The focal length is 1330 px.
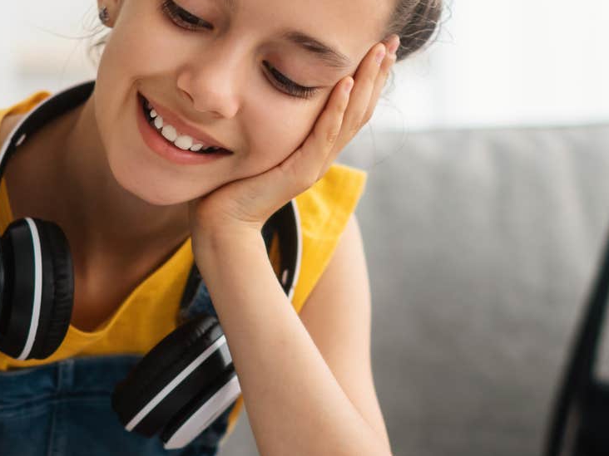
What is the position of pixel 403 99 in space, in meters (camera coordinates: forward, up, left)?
(3.54, 0.34, -0.26)

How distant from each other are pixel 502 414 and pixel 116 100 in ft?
2.36

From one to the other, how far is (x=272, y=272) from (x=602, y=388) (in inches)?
24.3

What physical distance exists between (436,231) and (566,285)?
17 centimetres

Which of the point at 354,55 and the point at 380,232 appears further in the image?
the point at 380,232

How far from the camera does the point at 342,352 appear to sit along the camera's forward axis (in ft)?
3.66

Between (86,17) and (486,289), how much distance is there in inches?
22.5

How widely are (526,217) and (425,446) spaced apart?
31 centimetres

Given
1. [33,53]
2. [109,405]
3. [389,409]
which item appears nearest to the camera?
[109,405]

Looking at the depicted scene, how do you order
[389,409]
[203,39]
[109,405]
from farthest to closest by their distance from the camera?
[389,409]
[109,405]
[203,39]

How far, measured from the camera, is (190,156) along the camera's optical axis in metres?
0.96

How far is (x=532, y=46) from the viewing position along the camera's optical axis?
3.29m

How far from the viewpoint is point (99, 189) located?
1106 millimetres

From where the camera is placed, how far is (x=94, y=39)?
47.3 inches

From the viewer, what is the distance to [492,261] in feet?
5.07

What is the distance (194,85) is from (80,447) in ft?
1.14

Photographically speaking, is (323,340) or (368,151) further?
(368,151)

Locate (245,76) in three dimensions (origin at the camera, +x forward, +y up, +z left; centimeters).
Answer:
(91, 10, 4)

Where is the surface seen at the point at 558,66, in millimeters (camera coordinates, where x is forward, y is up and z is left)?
(3265, 389, -611)

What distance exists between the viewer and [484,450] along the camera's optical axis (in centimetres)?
149

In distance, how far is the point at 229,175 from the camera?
0.99 m

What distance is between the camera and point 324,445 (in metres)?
0.92

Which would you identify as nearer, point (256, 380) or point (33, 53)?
point (256, 380)
